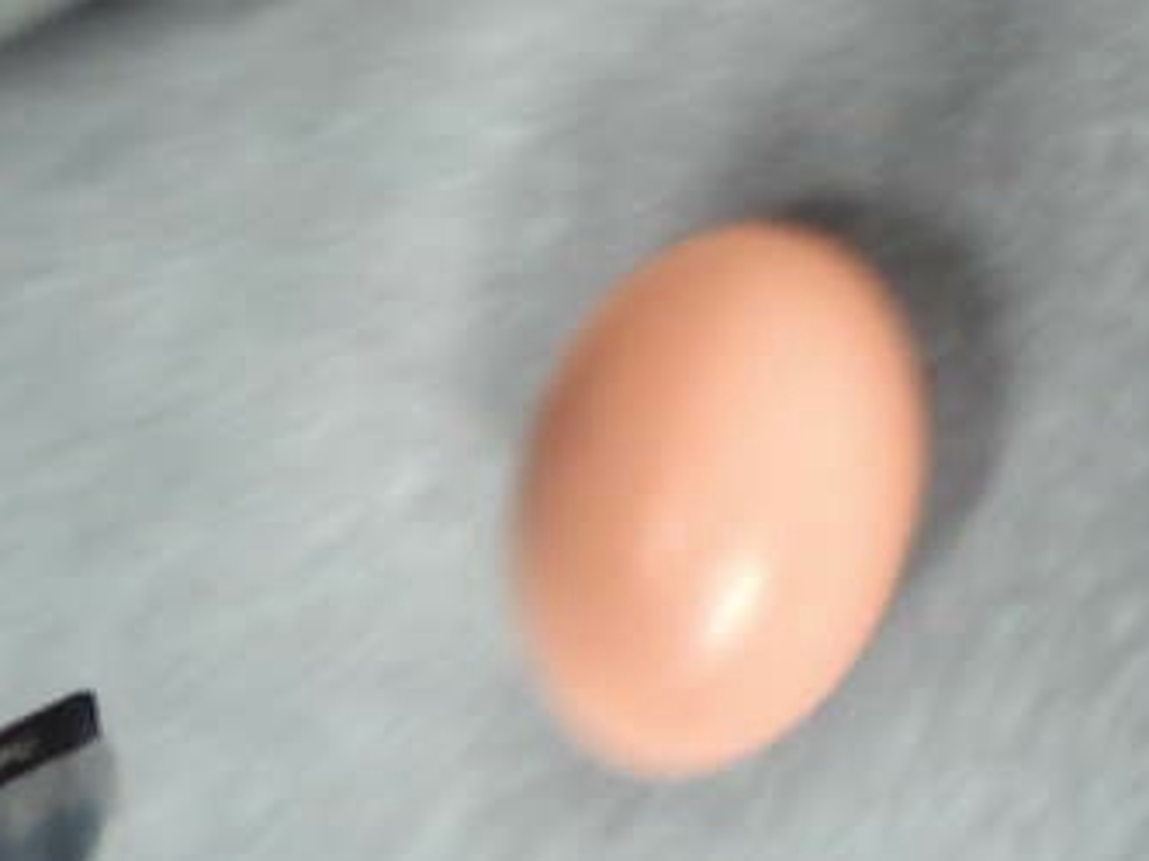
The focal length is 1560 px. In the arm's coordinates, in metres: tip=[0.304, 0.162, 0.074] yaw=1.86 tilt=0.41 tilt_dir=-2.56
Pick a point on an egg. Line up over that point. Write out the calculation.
Egg: at (721, 482)
Where the gripper would land: (692, 687)
Offset right in the image ~ 0.003 m
Offset up in the image ~ 0.022 m
Image right, in the arm's axes = (cos(yaw), sin(yaw)) = (cos(1.86), sin(1.86)) = (-0.285, 0.958)
Image up, in the arm's axes = (-sin(yaw), cos(yaw)) = (-0.958, -0.285)
Move = offset right * image right + offset up * image up = 0.003 * (-0.285, 0.958) + 0.022 * (-0.958, -0.285) = (-0.022, -0.003) m
New position = tip + move = (0.304, 0.162) + (-0.022, -0.003) = (0.282, 0.159) m
Length of the move = sqrt((-0.022)**2 + (-0.003)**2) = 0.022 m
Lined up before the move (within 0.02 m)? 0.022 >= 0.02, so no
